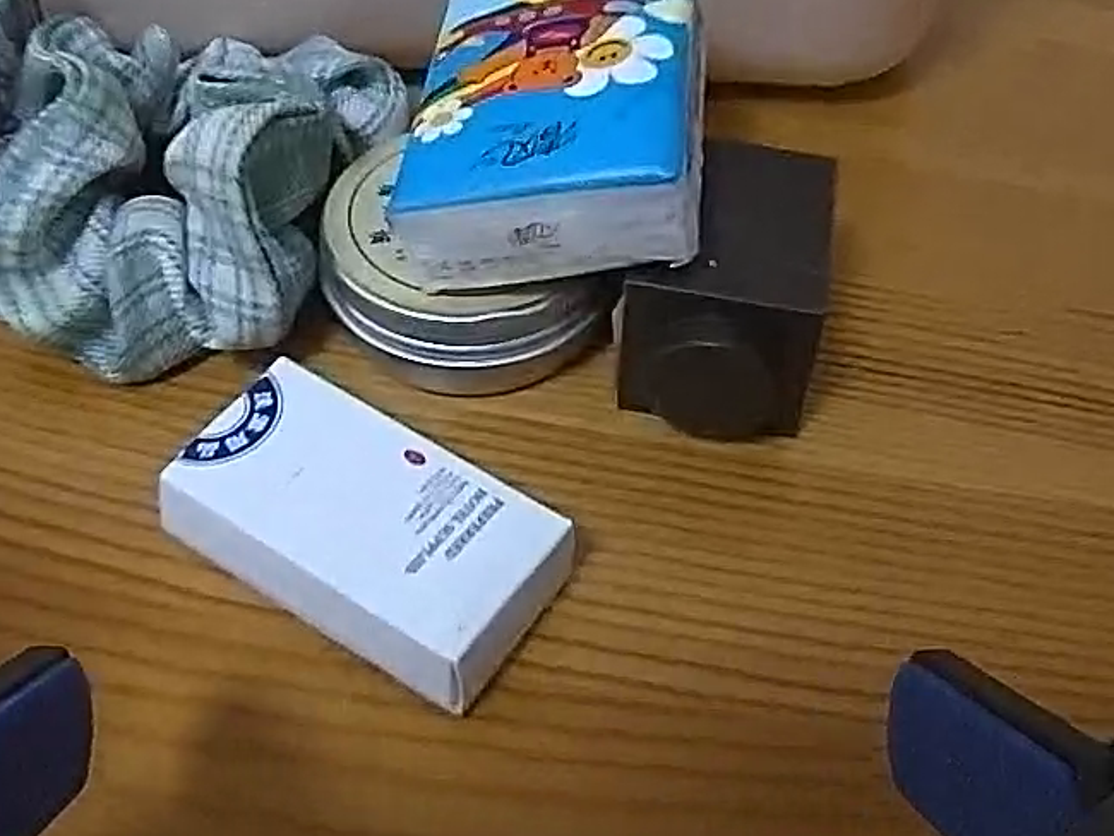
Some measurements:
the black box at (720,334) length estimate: 5.3 cm
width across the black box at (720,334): 3.2 cm
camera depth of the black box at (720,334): 20.4 cm
